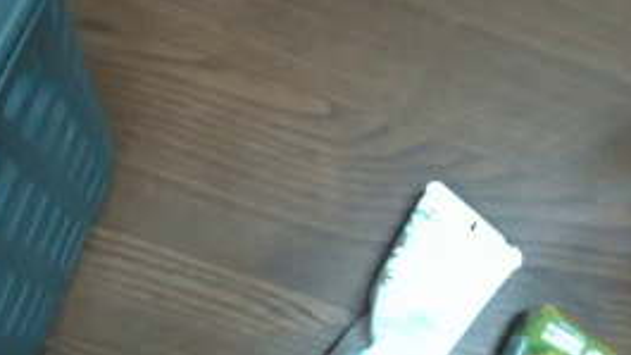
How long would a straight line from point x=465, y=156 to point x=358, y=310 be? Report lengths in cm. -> 12.3 centimeters.
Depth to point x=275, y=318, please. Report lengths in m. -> 0.476 meters.
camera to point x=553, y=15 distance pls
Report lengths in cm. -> 53.2 centimeters.
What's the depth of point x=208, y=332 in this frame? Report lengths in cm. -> 47.4 centimeters.
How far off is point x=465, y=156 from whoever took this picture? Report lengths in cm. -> 50.4 centimeters.
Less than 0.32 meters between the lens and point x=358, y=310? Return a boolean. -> False
